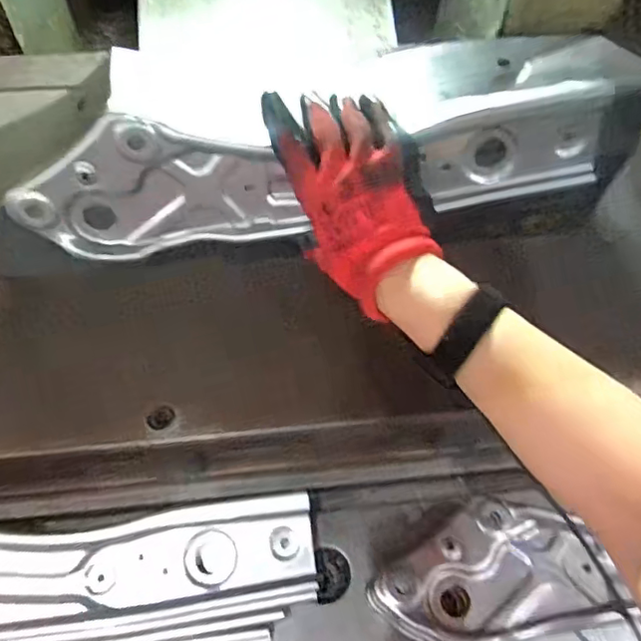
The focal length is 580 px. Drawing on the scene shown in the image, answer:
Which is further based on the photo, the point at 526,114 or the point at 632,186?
the point at 632,186

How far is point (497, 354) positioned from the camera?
34.8 cm

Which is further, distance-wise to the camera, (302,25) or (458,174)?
(302,25)

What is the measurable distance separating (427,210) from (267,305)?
7.31 inches

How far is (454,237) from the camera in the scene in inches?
20.54

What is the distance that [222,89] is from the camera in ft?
2.783

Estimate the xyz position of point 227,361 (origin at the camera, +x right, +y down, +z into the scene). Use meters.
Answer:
(-0.084, 0.037, 0.526)

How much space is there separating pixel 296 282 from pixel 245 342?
0.071 meters

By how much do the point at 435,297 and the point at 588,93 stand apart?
0.633ft

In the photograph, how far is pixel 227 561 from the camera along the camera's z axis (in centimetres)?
46.2

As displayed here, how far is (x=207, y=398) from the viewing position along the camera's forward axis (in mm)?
519

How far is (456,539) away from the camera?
488 mm

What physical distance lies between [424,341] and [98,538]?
0.299 m

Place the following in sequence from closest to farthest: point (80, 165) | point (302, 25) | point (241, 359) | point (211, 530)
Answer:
point (80, 165) → point (211, 530) → point (241, 359) → point (302, 25)

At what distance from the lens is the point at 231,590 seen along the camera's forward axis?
1.501ft

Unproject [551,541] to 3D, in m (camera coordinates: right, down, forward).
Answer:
(0.196, 0.188, 0.492)

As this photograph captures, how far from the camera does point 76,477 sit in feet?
1.694

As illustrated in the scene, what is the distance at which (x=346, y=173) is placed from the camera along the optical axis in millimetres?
390

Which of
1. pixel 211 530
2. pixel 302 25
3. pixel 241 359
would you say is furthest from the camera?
pixel 302 25

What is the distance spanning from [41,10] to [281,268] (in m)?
0.682

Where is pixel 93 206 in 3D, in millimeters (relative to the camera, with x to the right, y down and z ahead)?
(-174, -87, 447)

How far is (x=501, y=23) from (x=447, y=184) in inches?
21.51

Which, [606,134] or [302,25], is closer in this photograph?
[606,134]
